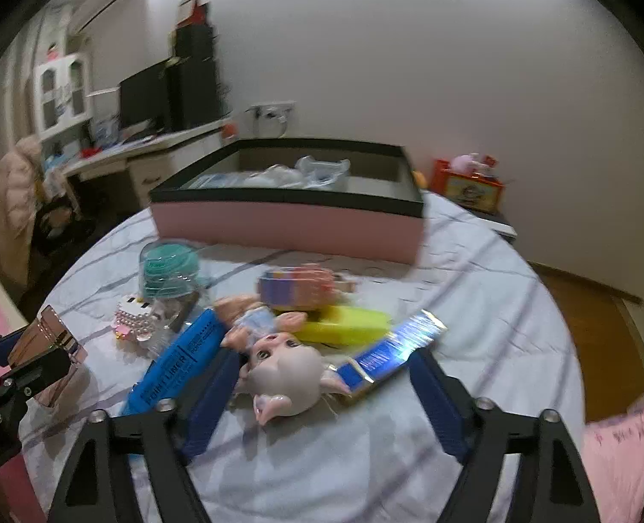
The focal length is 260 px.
Input: Point <154, 340> — depth? Roughly is fine. Tell me briefly.
Output: The estimated depth of point <154, 340> from the camera is 5in.
Input: Point <442, 129> — depth? Roughly is fine. Tell me briefly.
Output: The estimated depth of point <442, 129> from the camera is 43in.
Input: Point <443, 95> — depth? Roughly is fine. Tell me briefly.
Output: The estimated depth of point <443, 95> from the camera is 39in.
Input: Point <343, 58> — depth? Roughly is fine. Tell me briefly.
Output: The estimated depth of point <343, 58> from the camera is 39in.
Input: Point <148, 150> — depth? Roughly is fine. Tell me briefly.
Output: The estimated depth of point <148, 150> from the camera is 34in.
Input: Point <191, 148> — depth? Roughly is fine. Tell me briefly.
Output: The estimated depth of point <191, 148> from the camera is 40in.
Input: Distance of point <155, 162> from the lens? Roughly is fine. Tell me briefly.
Output: Seen from the camera, point <155, 162> lies at a depth of 36in.
Input: Please give distance of point <443, 95> from point <155, 162>. Roughly is fine. Tell me briefly.
Output: The actual distance between point <443, 95> and point <155, 162> is close to 53in.
